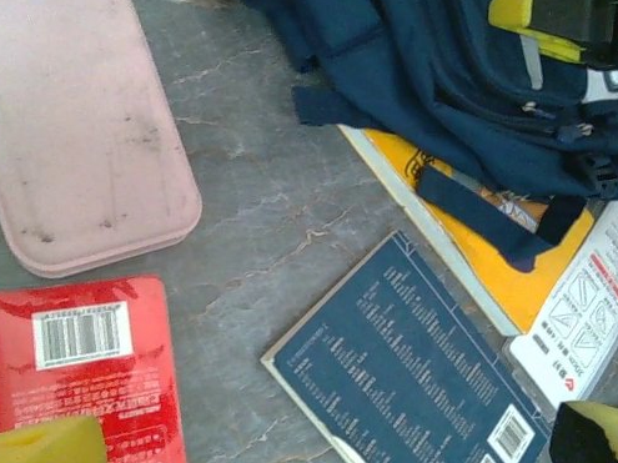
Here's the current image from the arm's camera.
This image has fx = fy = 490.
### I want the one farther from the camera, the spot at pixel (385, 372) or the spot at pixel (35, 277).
the spot at pixel (385, 372)

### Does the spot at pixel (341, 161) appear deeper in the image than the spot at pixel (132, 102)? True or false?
true

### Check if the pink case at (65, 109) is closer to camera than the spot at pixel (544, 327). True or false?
true

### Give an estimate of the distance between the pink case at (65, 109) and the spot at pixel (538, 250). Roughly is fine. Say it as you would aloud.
thirty-two centimetres

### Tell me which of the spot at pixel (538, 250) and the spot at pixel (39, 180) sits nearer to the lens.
the spot at pixel (39, 180)

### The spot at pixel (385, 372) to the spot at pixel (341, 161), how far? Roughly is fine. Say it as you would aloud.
fourteen centimetres

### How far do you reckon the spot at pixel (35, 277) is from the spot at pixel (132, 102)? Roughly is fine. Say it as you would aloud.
ten centimetres

